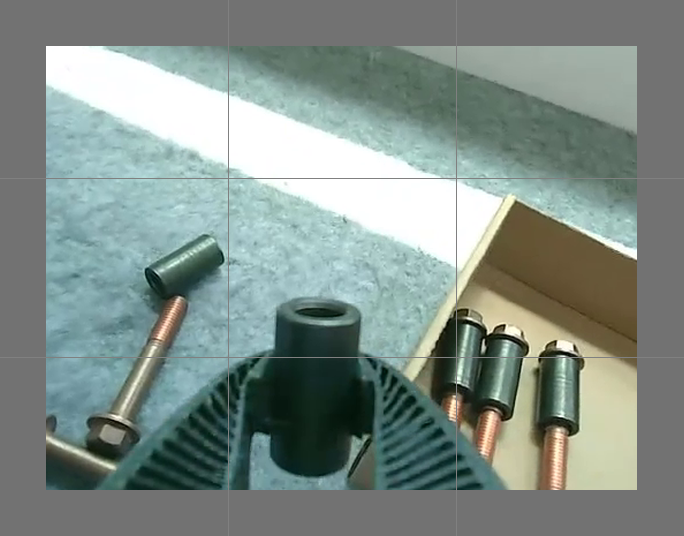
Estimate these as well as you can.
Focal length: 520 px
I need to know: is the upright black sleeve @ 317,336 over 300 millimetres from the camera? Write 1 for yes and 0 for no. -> 0
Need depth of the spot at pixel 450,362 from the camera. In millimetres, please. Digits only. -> 238
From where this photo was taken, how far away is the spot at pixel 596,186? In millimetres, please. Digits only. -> 372
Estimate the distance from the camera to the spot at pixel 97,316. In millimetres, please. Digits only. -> 235
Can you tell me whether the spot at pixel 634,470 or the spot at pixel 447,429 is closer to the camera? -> spot at pixel 447,429
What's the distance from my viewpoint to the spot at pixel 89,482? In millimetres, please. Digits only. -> 191
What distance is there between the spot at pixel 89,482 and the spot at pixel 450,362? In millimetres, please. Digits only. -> 154
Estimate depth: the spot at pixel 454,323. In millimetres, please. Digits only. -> 251
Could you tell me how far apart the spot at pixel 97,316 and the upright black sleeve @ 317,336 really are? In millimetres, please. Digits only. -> 164
